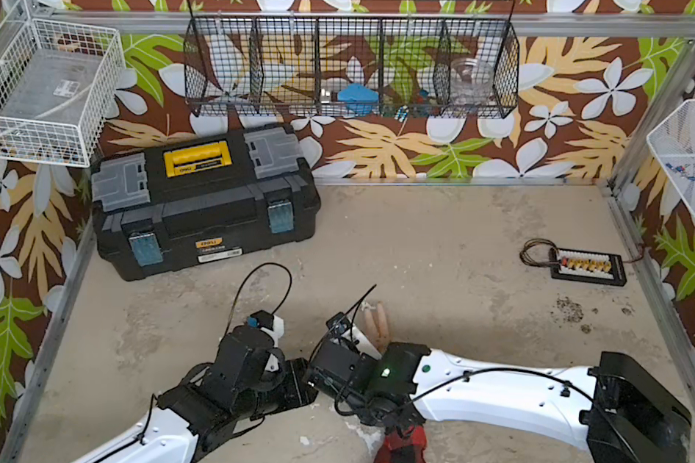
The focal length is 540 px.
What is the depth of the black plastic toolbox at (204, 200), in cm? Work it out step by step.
Endpoints: (191, 139), (217, 260)
Real size ~ 24.1 cm
Size in the image = sqrt((217 - 191)**2 + (260 - 139)**2) = 124 px
Depth = focal length * real size / size in the image = 540 * 24.1 / 124 = 105.0 cm
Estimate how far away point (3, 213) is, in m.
0.902
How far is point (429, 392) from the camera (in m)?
0.540
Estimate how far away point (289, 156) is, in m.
1.024
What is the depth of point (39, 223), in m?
1.003
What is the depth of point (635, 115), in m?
1.132
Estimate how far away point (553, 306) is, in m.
1.030
